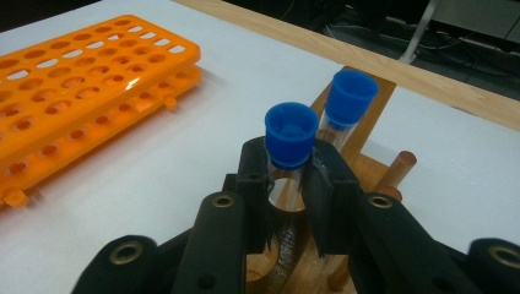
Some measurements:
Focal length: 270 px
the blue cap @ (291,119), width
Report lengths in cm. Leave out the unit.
1.3
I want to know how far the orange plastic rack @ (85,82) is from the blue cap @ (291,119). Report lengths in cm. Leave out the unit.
21.4
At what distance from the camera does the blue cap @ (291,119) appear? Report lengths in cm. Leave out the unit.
7.3
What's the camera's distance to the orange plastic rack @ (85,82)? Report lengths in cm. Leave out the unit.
21.8
